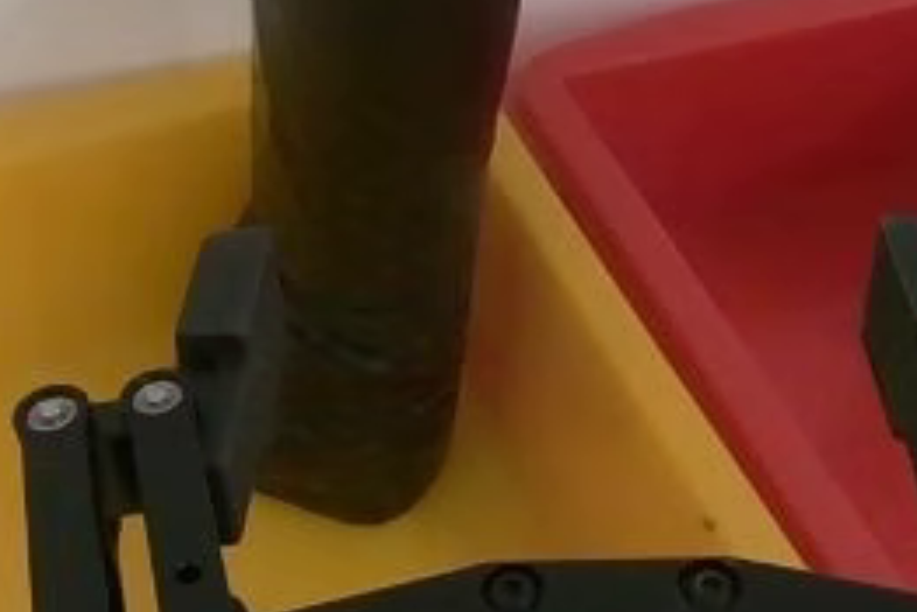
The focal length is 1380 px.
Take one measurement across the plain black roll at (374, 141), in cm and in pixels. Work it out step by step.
Actual size ≈ 4.0 cm
Edges: (254, 124), (486, 157)
Size in the image = √((486 − 254)² + (157 − 124)²) = 234 px
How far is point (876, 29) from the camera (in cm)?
36.6
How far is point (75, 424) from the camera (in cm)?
14.9
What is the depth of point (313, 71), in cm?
21.5
